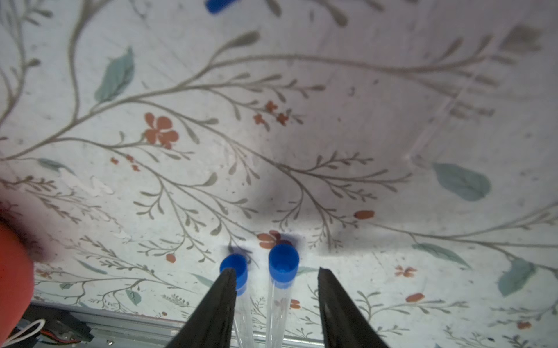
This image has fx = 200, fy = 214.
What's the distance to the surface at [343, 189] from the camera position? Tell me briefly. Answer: Looks like 81 mm.
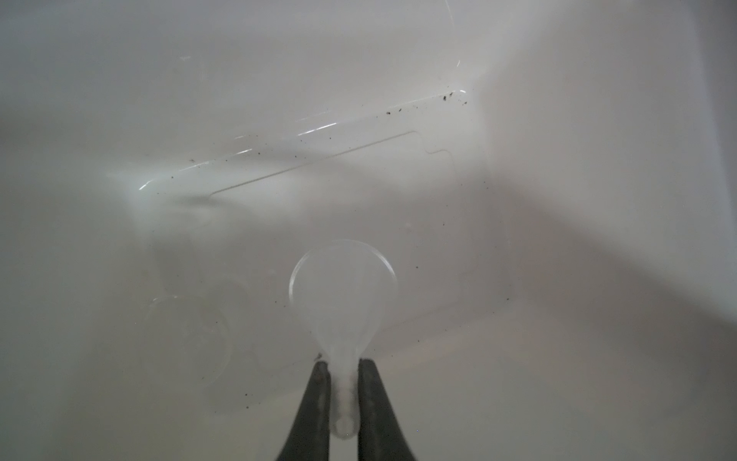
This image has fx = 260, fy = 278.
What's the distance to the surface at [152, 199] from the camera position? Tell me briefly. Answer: Looks like 193 mm.
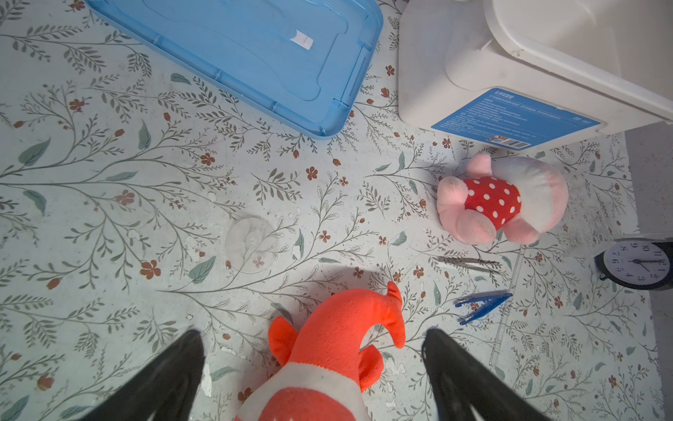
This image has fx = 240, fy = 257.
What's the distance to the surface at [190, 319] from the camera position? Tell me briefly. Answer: Looks like 251 mm.
